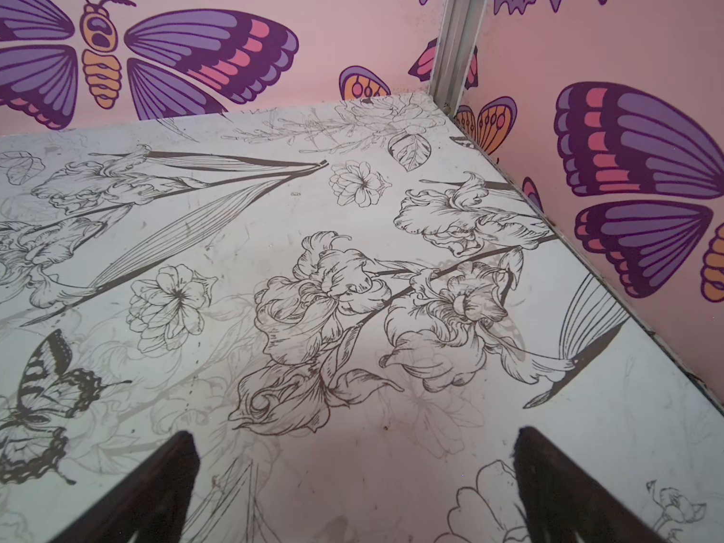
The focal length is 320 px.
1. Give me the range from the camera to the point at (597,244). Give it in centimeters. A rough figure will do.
It's roughly 30 cm from the lens.
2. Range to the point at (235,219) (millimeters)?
Close to 262 mm.
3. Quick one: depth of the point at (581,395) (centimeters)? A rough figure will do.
19 cm.
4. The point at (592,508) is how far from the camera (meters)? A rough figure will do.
It's roughly 0.07 m from the lens.
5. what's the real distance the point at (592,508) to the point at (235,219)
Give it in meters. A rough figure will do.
The distance is about 0.26 m.
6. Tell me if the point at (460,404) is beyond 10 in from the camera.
no
